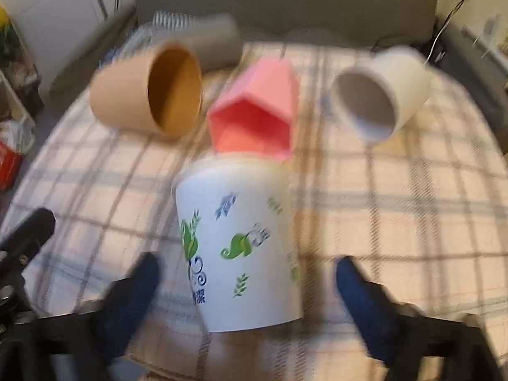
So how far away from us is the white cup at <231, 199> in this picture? I'd say 0.114 metres.
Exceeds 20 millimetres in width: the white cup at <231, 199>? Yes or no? yes
